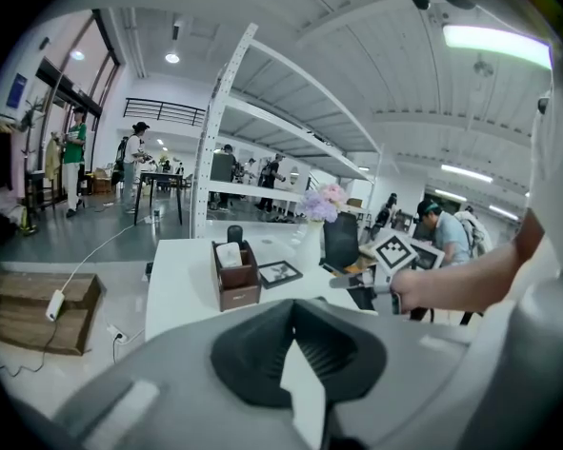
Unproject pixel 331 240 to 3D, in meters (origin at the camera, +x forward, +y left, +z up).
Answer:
(0.997, -0.357, -0.110)

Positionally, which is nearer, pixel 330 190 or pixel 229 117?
pixel 330 190

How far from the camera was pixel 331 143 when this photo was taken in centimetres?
179.4

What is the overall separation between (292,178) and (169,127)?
184.39 inches

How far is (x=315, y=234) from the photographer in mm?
521

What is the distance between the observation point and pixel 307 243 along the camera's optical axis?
523 millimetres

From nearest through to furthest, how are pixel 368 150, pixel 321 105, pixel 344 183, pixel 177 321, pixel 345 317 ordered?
pixel 345 317 < pixel 177 321 < pixel 321 105 < pixel 368 150 < pixel 344 183

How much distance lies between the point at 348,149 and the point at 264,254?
2097 mm

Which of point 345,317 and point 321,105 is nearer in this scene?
point 345,317

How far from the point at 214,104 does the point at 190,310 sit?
801mm

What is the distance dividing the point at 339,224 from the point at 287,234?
0.483 metres

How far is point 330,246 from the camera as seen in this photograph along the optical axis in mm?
975

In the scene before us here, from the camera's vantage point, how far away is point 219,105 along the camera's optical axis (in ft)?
1.749

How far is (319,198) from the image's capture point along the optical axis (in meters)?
0.475

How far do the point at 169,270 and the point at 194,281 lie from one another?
0.339 ft

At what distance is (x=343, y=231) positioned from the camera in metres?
1.120

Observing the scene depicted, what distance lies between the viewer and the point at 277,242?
801 mm

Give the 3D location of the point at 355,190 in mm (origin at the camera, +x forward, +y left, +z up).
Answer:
(4876, -2738, 1289)

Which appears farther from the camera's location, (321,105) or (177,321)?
(321,105)

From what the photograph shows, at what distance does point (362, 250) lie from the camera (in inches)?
50.24

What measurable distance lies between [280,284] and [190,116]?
248.72 inches

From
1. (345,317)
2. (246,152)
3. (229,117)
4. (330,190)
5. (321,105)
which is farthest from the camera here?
(246,152)

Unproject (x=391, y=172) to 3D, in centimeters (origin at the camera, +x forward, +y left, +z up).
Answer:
(410.1, -379.7, 186.8)
